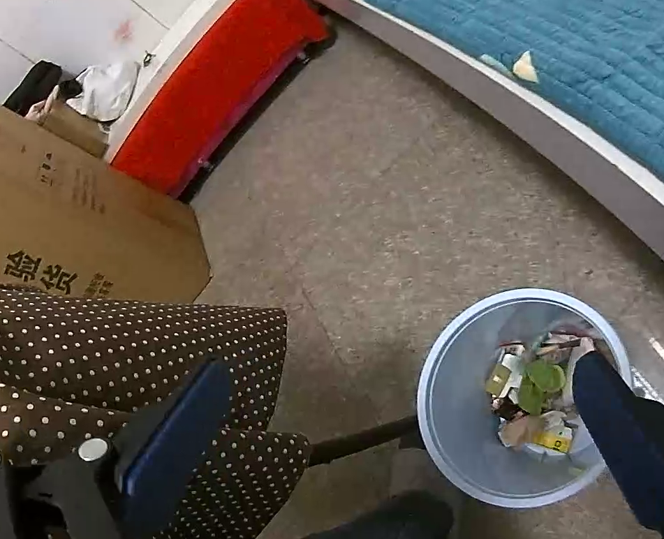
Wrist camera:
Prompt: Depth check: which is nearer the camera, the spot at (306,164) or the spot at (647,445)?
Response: spot at (647,445)

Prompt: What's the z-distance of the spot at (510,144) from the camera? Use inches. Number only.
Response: 30.9

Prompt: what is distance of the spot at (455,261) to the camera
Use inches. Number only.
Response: 31.5

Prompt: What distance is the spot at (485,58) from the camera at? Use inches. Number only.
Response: 15.0

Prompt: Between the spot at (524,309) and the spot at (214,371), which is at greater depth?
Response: spot at (524,309)

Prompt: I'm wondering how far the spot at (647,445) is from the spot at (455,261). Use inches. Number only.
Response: 29.9

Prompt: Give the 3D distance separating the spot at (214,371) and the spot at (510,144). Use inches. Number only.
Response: 32.6

